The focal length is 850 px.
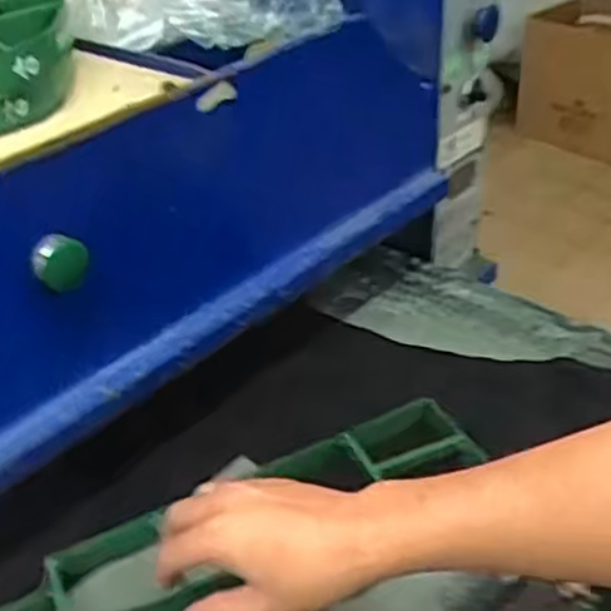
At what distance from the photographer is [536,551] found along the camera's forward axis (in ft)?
1.525

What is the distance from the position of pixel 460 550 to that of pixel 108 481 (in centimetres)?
41.5

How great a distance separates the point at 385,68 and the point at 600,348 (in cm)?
34.8

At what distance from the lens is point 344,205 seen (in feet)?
3.403

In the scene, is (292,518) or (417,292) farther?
(417,292)

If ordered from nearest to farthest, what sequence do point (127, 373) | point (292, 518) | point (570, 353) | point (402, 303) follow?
point (292, 518), point (127, 373), point (570, 353), point (402, 303)

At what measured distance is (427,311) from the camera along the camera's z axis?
0.937 meters

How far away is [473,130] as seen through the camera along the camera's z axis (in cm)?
99.5

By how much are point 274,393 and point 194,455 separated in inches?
3.97

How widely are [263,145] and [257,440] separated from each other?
0.317 m

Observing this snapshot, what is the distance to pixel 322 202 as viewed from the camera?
40.10 inches

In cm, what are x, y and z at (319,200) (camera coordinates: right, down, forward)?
(1.7, -12.4, 101.8)

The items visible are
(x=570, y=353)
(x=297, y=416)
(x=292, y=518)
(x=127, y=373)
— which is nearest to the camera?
(x=292, y=518)

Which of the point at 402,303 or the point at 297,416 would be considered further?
the point at 402,303

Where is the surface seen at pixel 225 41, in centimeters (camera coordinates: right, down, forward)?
(-7.8, -25.7, 83.3)

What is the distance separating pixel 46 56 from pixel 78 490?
1.277 feet

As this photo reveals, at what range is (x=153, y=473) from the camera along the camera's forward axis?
0.792 meters

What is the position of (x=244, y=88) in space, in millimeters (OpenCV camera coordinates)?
(-57, -202, 796)

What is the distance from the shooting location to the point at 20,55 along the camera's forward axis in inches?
24.16

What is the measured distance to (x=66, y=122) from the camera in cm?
65.3

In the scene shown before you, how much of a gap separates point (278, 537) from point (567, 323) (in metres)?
0.504

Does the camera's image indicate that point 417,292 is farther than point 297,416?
Yes

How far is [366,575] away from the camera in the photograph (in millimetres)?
484
